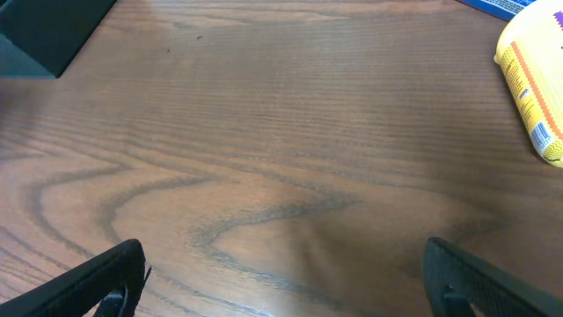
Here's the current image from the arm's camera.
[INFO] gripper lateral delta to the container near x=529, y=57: right: 14.3 cm
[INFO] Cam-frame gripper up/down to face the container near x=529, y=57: up
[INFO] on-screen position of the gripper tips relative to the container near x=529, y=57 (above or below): below
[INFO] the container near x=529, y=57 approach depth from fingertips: 10.0 cm
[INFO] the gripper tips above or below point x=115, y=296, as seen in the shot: above
